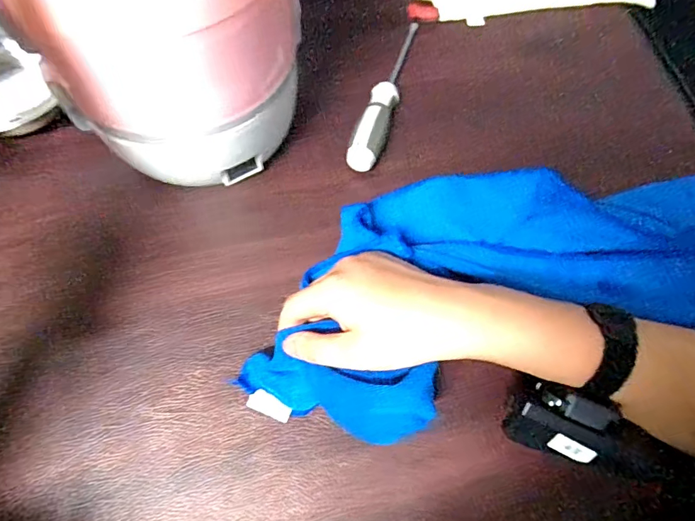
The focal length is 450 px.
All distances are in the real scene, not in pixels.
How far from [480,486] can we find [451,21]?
16.74 inches

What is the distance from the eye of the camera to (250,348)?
0.33 metres

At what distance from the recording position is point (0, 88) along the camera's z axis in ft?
1.35

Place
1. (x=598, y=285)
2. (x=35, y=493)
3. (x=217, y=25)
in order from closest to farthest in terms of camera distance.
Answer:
(x=217, y=25) → (x=35, y=493) → (x=598, y=285)

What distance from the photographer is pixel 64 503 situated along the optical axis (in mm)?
289

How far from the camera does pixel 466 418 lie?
30.6 cm

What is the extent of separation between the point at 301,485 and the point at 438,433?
98 mm

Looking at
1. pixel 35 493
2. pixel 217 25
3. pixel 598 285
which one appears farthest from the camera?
pixel 598 285

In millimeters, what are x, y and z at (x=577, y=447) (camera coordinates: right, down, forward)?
(133, 108, 263)

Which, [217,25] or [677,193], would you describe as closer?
[217,25]

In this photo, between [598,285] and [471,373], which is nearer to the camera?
[471,373]

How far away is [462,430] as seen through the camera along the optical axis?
1.002 feet

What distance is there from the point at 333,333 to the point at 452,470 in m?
0.12

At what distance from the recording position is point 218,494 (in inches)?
11.75

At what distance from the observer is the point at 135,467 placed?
0.30 m

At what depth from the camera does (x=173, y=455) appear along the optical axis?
0.31 m

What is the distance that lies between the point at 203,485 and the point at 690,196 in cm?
43.4

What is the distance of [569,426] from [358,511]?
0.14 m

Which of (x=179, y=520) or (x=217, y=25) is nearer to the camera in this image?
(x=217, y=25)

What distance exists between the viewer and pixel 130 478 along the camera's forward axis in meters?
0.30

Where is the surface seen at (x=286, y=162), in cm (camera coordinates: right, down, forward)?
(-5.3, -8.6, 39.8)

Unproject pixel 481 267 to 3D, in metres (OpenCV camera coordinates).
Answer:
(0.097, 0.005, 0.331)

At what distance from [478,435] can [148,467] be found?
221 mm
